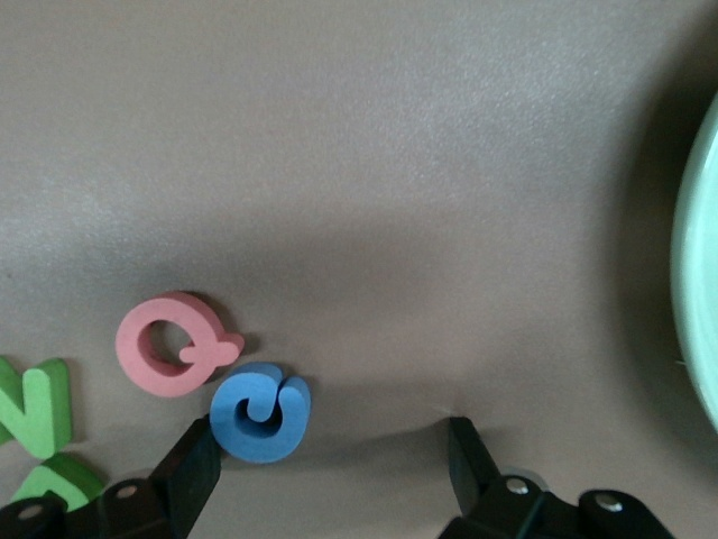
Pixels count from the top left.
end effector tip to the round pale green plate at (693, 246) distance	5 inches
